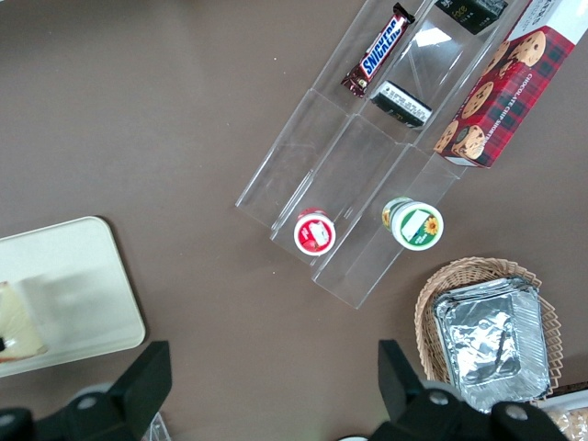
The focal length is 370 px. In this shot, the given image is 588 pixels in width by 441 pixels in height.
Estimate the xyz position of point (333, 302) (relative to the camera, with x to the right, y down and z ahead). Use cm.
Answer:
(5.8, 14.8, 63.4)

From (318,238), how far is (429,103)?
305 millimetres

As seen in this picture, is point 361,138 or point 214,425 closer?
point 361,138

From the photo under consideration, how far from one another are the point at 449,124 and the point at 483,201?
0.493ft

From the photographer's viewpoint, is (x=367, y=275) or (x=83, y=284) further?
(x=83, y=284)

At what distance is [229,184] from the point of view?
1.967ft

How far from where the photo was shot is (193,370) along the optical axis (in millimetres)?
658

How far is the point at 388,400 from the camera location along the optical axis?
0.127m

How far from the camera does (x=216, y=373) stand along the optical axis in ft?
2.158

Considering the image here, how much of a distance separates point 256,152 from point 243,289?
236mm

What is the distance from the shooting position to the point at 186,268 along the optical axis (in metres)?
0.627

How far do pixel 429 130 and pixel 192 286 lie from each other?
18.18 inches

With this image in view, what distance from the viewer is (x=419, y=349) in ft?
1.995

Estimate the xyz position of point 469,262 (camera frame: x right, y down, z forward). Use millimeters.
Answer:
(275, 72, 592)

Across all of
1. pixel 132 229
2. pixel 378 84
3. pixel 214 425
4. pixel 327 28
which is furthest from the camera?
pixel 214 425

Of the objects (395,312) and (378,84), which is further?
(395,312)

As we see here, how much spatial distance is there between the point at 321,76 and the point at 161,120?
26.2 cm

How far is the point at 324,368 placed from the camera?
65.3cm

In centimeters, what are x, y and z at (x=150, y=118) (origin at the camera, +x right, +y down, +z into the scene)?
(-23.8, -15.9, 58.2)

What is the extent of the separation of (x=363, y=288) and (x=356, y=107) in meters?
0.288

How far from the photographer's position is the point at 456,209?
0.601 metres

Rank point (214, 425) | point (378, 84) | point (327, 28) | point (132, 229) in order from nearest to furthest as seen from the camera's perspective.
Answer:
point (378, 84) → point (327, 28) → point (132, 229) → point (214, 425)

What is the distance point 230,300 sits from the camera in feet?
2.080
